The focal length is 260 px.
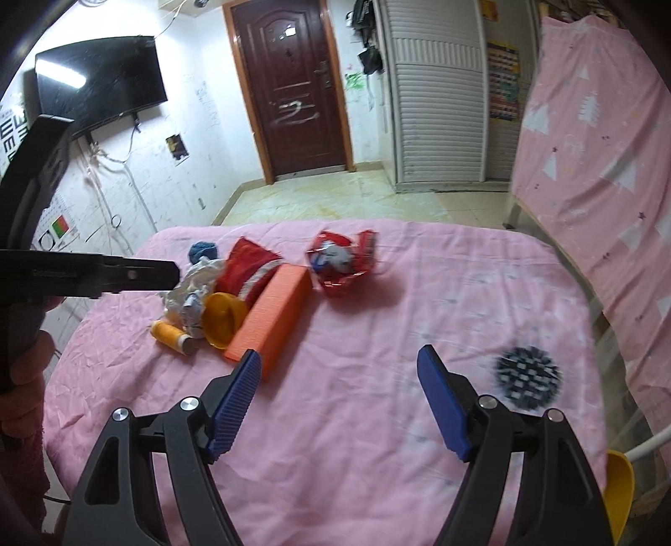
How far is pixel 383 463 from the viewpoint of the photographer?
11.3cm

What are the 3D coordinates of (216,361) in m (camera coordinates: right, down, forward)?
(-0.091, 0.056, 0.173)

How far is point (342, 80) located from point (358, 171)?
917mm

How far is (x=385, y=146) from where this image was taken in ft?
6.097

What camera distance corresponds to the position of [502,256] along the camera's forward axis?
205 millimetres

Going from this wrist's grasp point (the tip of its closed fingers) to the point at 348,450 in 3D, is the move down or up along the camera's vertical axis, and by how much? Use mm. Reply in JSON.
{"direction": "down", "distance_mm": 53}

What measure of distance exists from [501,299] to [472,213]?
1728 millimetres

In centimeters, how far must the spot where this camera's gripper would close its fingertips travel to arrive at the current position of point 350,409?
3.7

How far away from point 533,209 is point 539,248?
1.346 meters

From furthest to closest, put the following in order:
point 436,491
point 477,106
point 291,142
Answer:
point 291,142
point 477,106
point 436,491

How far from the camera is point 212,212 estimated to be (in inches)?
72.99

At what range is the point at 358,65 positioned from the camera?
158.3 cm

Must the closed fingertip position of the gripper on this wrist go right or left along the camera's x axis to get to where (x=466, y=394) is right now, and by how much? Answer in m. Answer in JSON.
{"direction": "right", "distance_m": 0.045}

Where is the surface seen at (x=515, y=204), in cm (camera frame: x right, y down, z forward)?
(112.7, -52.0, 128.3)

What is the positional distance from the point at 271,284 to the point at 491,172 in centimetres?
226.6

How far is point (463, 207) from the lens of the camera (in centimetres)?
166.5

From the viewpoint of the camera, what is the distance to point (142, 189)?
105.1 cm

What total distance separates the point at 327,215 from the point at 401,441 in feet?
5.801

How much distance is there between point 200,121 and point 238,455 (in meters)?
2.296

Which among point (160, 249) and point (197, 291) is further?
point (160, 249)

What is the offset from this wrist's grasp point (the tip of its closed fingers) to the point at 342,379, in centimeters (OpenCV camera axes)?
(0.3, 2.2, 2.5)

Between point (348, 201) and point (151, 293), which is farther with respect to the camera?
point (348, 201)

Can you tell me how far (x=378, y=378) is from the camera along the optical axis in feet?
0.496

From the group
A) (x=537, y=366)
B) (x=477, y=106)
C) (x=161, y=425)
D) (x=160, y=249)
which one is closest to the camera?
(x=161, y=425)

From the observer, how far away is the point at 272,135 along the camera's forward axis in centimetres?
208.8

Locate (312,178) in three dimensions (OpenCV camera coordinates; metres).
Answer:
(-0.241, -1.052, 2.342)
